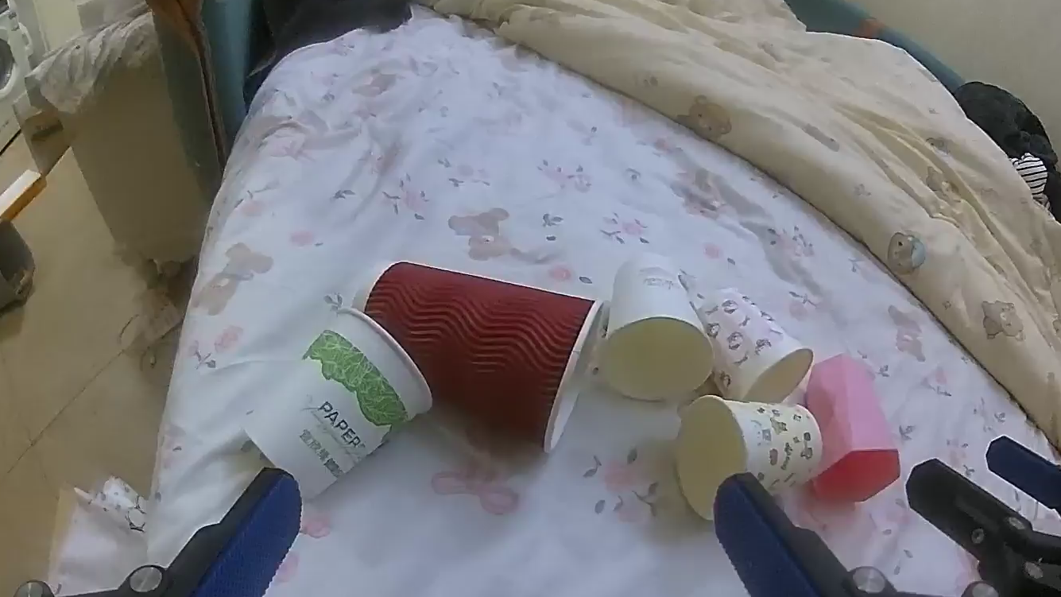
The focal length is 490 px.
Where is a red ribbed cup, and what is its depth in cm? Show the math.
Location: (496, 350)
Edges: (451, 404), (492, 280)
Size in the image = √((492 − 451)² + (404 − 280)²) = 131 px
Real size ≈ 6.9 cm
Depth = focal length × real size ÷ size in the image = 490 × 6.9 ÷ 131 = 25.8 cm
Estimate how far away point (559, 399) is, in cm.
22.9
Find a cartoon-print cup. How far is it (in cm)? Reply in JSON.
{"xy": [774, 443], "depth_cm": 22.9}
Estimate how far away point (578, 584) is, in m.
0.228
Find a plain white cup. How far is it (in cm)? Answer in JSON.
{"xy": [655, 350], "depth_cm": 28.0}
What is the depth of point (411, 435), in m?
0.269
